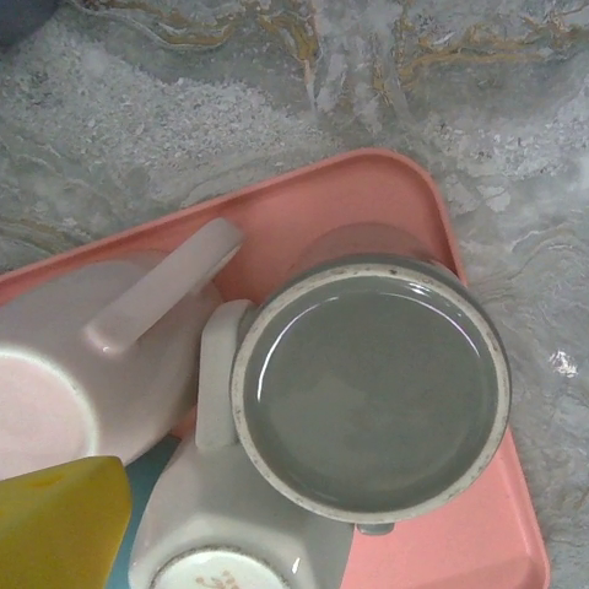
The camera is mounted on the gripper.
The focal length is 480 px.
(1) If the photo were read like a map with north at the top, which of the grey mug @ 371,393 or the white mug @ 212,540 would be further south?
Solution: the white mug
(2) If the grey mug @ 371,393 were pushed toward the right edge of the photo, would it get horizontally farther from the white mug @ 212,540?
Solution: yes
